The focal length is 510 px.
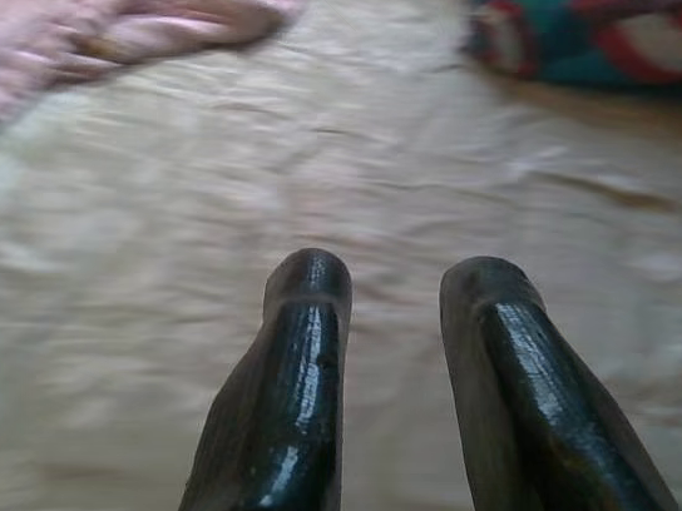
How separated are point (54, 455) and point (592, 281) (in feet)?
1.748

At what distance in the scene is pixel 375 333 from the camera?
46.7 centimetres

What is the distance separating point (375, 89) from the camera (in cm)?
78.3

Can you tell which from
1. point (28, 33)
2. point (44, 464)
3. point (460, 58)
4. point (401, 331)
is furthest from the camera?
point (460, 58)

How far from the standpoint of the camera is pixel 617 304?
533 mm

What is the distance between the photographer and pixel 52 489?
0.342 metres

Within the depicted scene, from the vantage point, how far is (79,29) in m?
0.656

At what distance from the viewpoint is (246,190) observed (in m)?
0.576

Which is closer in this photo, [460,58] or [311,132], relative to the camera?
[311,132]

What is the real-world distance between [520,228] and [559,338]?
566 mm

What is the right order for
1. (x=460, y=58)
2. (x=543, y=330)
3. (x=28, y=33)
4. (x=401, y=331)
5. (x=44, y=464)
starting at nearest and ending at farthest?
1. (x=543, y=330)
2. (x=44, y=464)
3. (x=401, y=331)
4. (x=28, y=33)
5. (x=460, y=58)

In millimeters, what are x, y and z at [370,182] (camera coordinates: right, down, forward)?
(36, -90, 621)

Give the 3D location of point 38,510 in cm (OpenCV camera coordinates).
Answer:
(-19.7, 16.6, 33.3)

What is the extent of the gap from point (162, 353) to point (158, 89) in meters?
0.418

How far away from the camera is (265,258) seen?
511 mm

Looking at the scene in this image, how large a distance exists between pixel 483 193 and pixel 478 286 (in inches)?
23.02

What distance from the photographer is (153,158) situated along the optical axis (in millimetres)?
589

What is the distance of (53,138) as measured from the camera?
1.917ft

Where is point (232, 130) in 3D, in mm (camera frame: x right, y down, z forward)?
(-140, -161, 652)

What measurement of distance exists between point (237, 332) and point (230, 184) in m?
0.203

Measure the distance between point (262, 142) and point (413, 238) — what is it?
235 mm

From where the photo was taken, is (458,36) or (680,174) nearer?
(680,174)

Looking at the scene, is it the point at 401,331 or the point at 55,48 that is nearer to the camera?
the point at 401,331
